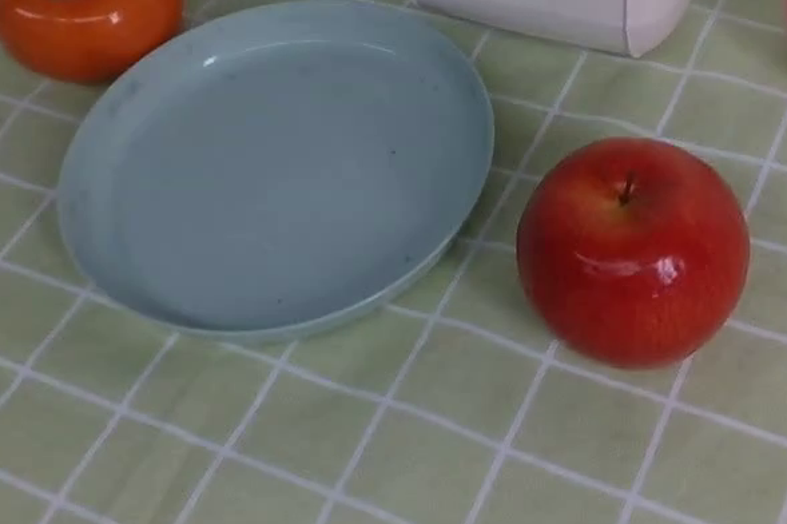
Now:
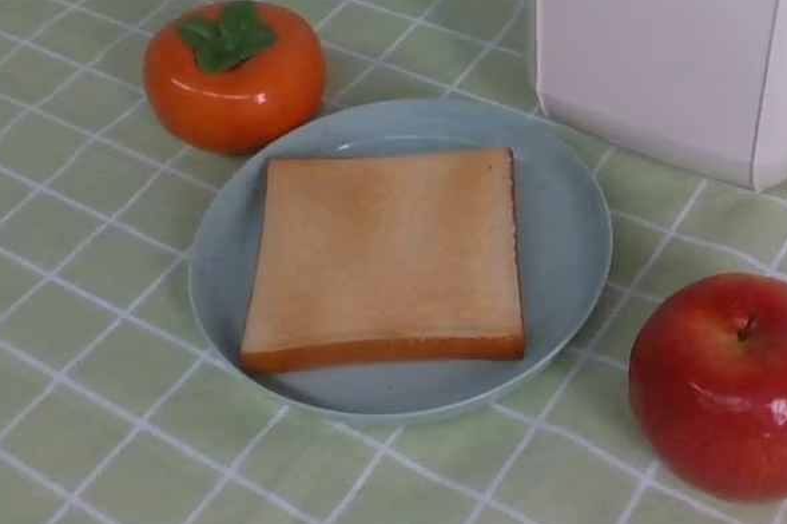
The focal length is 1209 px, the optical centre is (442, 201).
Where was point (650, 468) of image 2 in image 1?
[549, 348]
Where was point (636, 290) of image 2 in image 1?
[523, 173]
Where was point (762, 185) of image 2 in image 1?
[638, 50]
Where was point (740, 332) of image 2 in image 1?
[621, 196]
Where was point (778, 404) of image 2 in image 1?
[663, 263]
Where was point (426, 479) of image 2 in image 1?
[325, 388]
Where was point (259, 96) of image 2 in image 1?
[112, 17]
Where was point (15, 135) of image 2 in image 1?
out of view
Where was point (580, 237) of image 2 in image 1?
[460, 125]
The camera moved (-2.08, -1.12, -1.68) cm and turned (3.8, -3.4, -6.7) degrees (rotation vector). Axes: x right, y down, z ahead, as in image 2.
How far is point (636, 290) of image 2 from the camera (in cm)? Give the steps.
In image 1: (523, 173)
Lens distortion: small
With the camera's turn undone = (523, 173) rotated by (-3.8, 3.4, 6.7) degrees = (593, 267)
Shift in x = 593 - 636 = -43 px
Pixels from centre = 593 - 442 = 151 px
Depth = (focal length * move right - pixels from centre * move ahead) / shift = (1209 * (-2.08) - 151 * (-1.68)) / (-43) = (-2514.72 - (-253.68)) / (-43) = -2261.04 / (-43) = 52.6 cm
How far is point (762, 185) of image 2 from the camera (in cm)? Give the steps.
In image 1: (638, 50)
Lens distortion: small
With the camera's turn undone = (638, 50) rotated by (-3.8, 3.4, 6.7) degrees = (723, 158)
Shift in x = 723 - 762 = -39 px
Pixels from centre = 723 - 442 = 281 px
Depth = (focal length * move right - pixels from centre * move ahead) / shift = (1209 * (-2.08) - 281 * (-1.68)) / (-39) = (-2514.72 - (-472.08)) / (-39) = -2042.64 / (-39) = 52.4 cm
